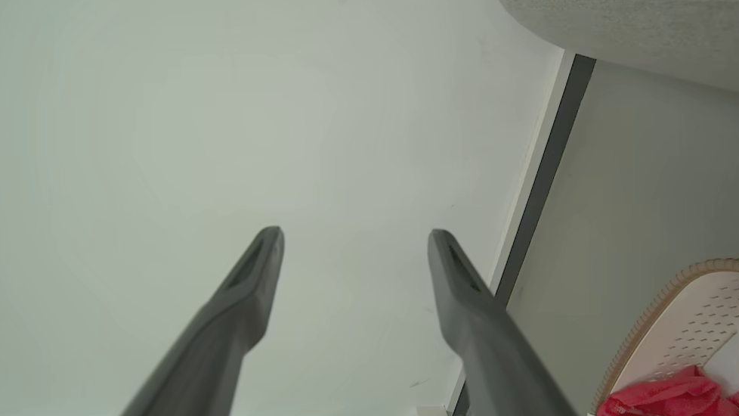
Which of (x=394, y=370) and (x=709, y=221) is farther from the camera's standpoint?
(x=394, y=370)

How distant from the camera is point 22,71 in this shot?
1.734 ft

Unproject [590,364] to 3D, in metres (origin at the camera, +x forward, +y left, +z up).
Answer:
(0.639, -0.385, -0.273)

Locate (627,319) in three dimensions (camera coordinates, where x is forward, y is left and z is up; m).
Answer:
(0.567, -0.397, -0.172)

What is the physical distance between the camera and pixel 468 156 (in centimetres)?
69.9

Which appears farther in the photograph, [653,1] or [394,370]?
[394,370]

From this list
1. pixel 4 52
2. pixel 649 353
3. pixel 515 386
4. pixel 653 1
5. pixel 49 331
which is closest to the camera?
pixel 515 386

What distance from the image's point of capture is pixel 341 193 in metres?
0.701

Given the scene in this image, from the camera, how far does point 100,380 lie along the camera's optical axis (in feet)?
2.803

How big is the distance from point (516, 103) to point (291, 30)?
399 mm

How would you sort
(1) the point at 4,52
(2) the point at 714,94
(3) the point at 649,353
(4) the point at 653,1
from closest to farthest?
(4) the point at 653,1, (3) the point at 649,353, (2) the point at 714,94, (1) the point at 4,52

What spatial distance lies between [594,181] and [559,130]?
11.1cm

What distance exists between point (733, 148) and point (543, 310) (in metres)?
0.448

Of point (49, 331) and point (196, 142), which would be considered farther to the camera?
point (49, 331)

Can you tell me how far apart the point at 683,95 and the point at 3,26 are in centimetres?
95.1

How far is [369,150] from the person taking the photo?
2.191 ft

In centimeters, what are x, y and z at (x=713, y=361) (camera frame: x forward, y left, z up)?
(39.8, -38.1, -17.0)

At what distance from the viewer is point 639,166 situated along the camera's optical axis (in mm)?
560

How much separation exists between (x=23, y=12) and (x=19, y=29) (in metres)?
0.026

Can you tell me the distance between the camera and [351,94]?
0.616m

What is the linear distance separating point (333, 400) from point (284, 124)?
770 millimetres

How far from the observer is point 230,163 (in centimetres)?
64.5

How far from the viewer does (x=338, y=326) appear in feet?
2.840
